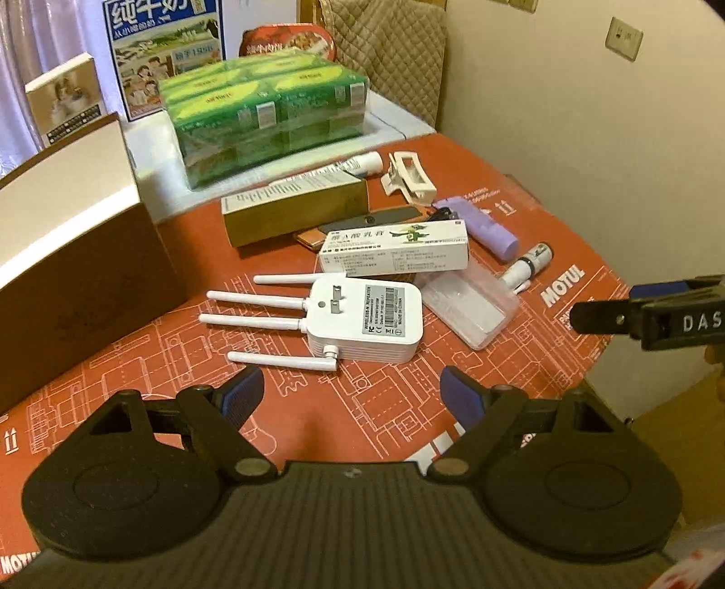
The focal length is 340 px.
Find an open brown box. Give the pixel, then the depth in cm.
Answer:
[68, 272], 18.1 cm

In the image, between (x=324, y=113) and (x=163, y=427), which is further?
(x=324, y=113)

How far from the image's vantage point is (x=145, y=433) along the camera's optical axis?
0.066 meters

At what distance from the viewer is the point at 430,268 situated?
0.276m

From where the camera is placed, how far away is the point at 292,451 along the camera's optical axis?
0.711 feet

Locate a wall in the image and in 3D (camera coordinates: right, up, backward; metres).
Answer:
(589, 136), at (0.610, 0.390, -0.651)

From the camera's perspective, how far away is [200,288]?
0.299 meters

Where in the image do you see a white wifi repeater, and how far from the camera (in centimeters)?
[363, 320], 24.9 centimeters

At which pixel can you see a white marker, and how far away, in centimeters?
(530, 267), 30.7 centimeters

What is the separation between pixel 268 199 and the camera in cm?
30.5

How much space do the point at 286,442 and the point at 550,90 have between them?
0.968m

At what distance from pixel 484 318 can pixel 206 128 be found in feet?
1.178

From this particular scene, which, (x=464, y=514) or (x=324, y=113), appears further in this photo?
(x=324, y=113)

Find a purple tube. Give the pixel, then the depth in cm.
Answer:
(490, 229), 33.2 cm

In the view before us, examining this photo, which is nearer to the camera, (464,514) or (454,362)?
(464,514)

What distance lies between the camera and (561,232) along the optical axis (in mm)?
377

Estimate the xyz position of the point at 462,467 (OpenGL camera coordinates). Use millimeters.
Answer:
(22, -37, -60)

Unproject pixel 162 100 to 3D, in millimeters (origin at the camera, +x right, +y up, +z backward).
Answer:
(-272, 267, -372)

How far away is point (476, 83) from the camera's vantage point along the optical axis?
2.794 feet

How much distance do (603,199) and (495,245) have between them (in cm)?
67.2

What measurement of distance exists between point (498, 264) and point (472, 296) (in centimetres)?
6.0

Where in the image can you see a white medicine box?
[394, 249]

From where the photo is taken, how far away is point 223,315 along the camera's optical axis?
26.4cm
